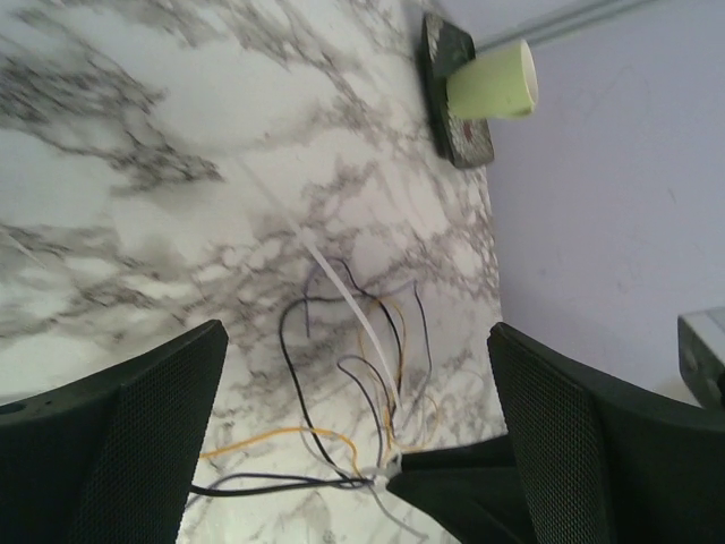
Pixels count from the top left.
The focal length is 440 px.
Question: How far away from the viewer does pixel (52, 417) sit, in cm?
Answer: ~7.0 cm

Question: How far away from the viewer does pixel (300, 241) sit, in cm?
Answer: ~33.2 cm

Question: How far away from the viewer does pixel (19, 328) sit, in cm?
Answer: ~18.0 cm

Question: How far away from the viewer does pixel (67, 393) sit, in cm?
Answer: ~8.5 cm

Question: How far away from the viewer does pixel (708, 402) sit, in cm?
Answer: ~19.7 cm

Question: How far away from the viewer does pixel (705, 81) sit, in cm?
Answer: ~65.1 cm

